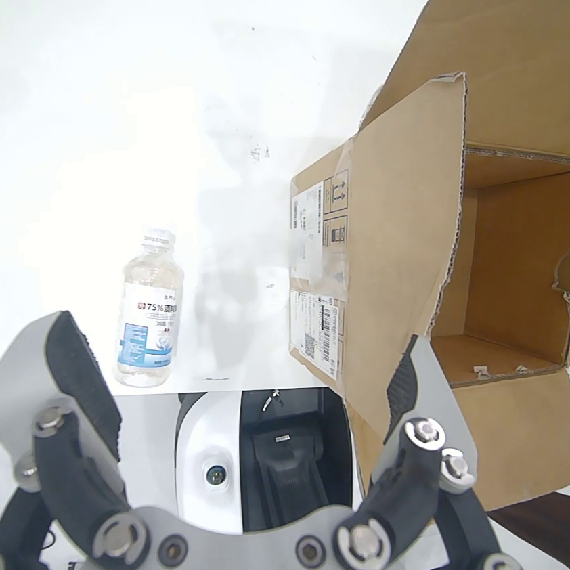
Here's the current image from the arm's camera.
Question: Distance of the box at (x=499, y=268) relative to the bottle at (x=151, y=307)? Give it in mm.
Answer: about 476 millimeters

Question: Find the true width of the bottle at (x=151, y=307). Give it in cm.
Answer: about 6.9 centimeters

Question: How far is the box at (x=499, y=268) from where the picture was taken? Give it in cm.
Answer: about 44.3 centimeters

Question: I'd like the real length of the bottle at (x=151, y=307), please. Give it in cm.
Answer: about 18.0 centimeters

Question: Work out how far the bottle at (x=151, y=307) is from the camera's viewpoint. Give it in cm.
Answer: about 35.3 centimeters

